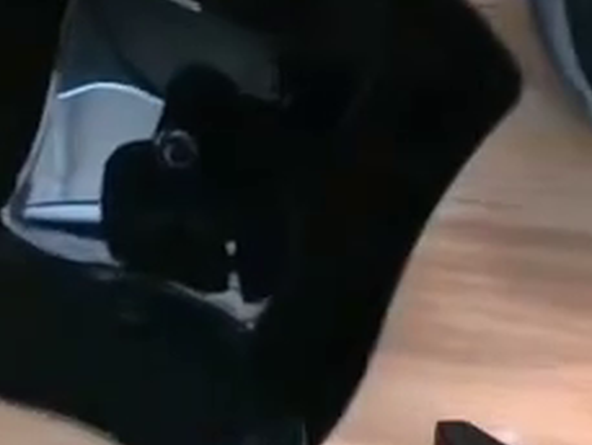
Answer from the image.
the spot at pixel (195,391) depth (from camera) (cm)	16.3
the spot at pixel (412,115) depth (from camera) (cm)	15.4
the spot at pixel (358,443) depth (from camera) (cm)	16.5
the spot at pixel (221,16) depth (from camera) (cm)	15.5
the spot at pixel (396,172) depth (from camera) (cm)	15.5
